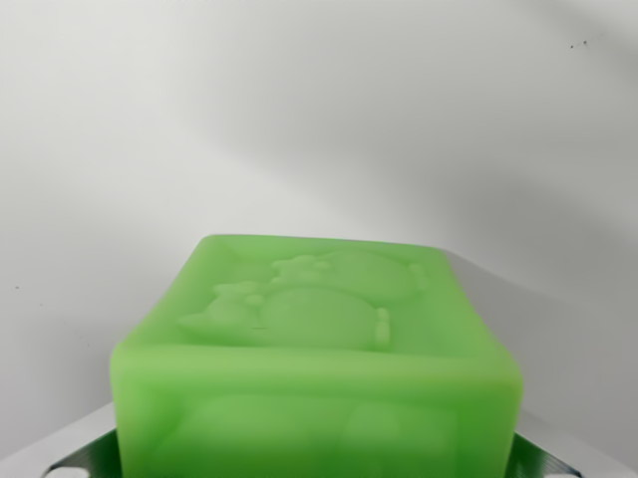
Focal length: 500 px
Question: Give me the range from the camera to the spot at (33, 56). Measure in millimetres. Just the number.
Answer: 101

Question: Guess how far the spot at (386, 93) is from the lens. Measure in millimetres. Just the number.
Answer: 103

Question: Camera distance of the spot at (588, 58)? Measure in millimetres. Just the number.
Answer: 101

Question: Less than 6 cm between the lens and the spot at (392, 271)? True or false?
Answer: False

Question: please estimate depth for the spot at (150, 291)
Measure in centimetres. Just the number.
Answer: 12

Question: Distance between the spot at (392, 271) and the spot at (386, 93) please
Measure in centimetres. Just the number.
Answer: 4

